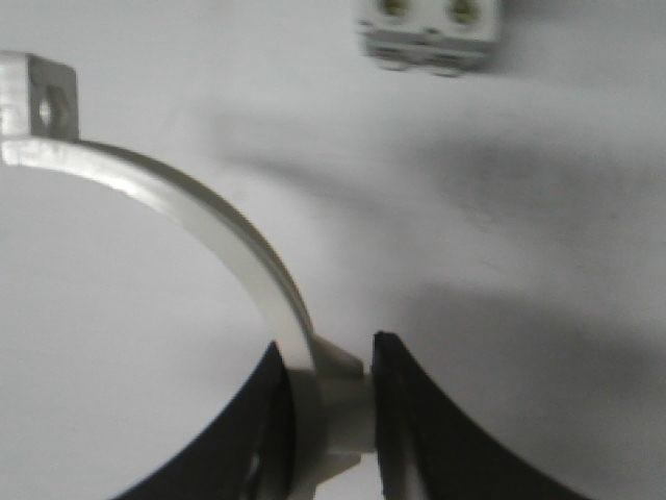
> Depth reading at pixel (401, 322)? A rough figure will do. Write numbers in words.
Nineteen centimetres.
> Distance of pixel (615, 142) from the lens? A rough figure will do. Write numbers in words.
Eighteen centimetres.
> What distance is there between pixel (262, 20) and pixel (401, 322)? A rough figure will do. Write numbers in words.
Twelve centimetres.
